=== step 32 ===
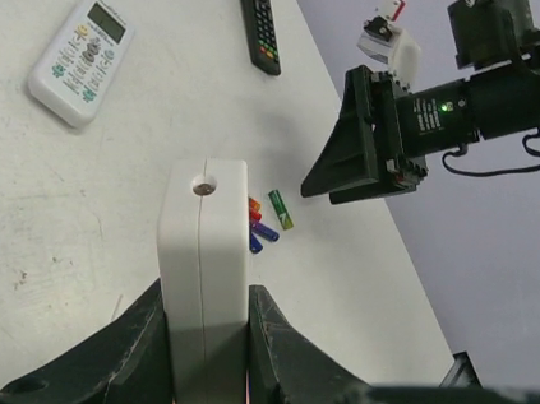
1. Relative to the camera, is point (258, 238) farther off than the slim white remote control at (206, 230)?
Yes
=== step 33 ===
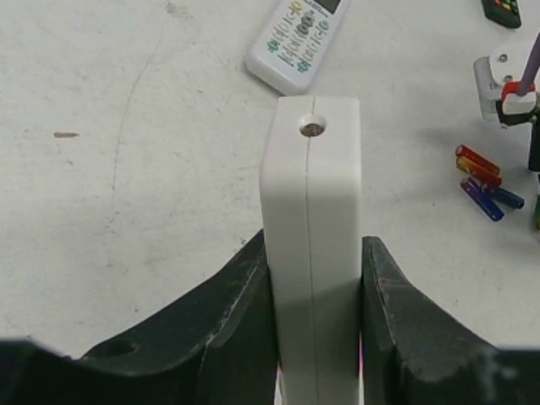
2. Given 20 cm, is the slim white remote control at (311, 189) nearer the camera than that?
Yes
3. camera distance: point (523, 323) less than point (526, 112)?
No
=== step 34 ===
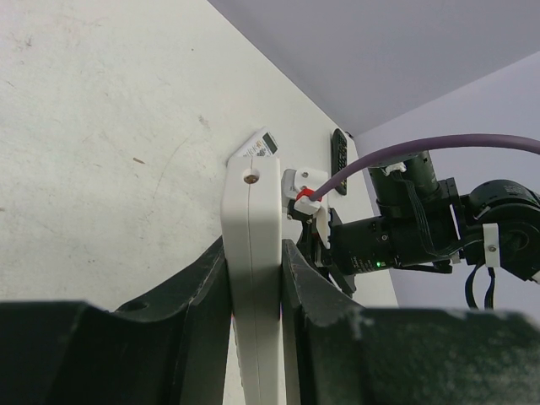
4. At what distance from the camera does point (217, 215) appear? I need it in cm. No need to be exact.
The z-distance from the camera to point (217, 215) is 39 cm.
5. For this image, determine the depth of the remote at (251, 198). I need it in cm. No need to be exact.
From where the picture was taken, the remote at (251, 198) is about 11 cm away.
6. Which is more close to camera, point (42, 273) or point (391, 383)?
In the depth comparison of point (42, 273) and point (391, 383), the closer one is point (391, 383).
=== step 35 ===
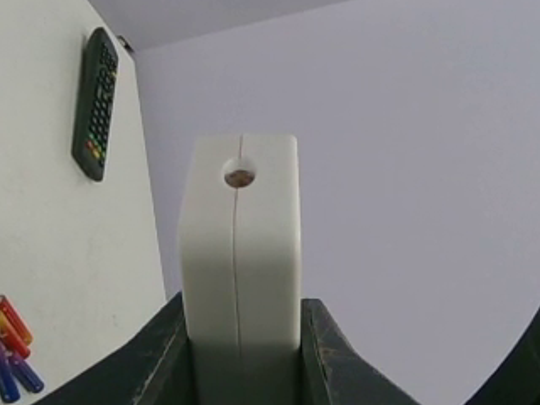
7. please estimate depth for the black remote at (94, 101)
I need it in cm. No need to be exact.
The z-distance from the camera to the black remote at (94, 101) is 68 cm.
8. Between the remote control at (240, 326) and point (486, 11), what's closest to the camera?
Weighing the remote control at (240, 326) against point (486, 11) for camera distance, the nearer is the remote control at (240, 326).
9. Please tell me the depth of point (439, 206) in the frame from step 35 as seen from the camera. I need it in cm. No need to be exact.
The camera sees point (439, 206) in the frame from step 35 at a depth of 85 cm.
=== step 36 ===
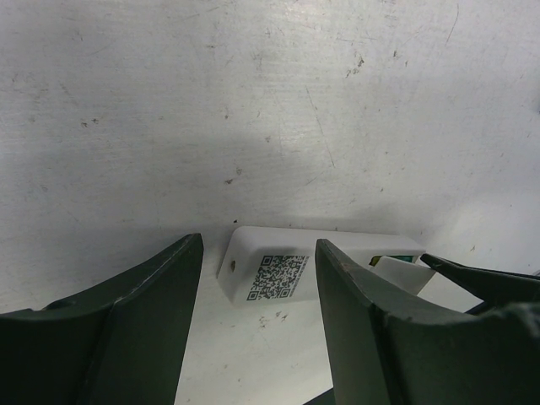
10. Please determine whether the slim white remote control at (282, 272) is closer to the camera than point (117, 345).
No
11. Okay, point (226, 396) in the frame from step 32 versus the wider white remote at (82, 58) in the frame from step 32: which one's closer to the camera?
In the depth comparison of point (226, 396) in the frame from step 32 and the wider white remote at (82, 58) in the frame from step 32, the closer one is point (226, 396) in the frame from step 32.
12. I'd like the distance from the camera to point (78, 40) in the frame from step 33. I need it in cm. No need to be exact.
Measured from the camera, point (78, 40) in the frame from step 33 is 35 cm away.
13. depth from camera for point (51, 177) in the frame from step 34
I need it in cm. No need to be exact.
Seen from the camera, point (51, 177) in the frame from step 34 lies at a depth of 25 cm.
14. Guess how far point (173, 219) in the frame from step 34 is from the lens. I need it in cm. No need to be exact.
The image puts point (173, 219) in the frame from step 34 at a depth of 33 cm.
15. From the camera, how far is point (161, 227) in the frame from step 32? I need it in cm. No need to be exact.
The distance from the camera to point (161, 227) in the frame from step 32 comes out to 10 cm.
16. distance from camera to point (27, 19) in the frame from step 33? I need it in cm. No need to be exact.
Point (27, 19) in the frame from step 33 appears at a camera distance of 34 cm.
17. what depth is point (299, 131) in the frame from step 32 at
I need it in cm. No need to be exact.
From where the picture was taken, point (299, 131) in the frame from step 32 is about 66 cm away.
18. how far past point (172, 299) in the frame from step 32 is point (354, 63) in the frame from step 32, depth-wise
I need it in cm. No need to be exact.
The depth gap between point (172, 299) in the frame from step 32 and the farther point (354, 63) in the frame from step 32 is 75 cm.
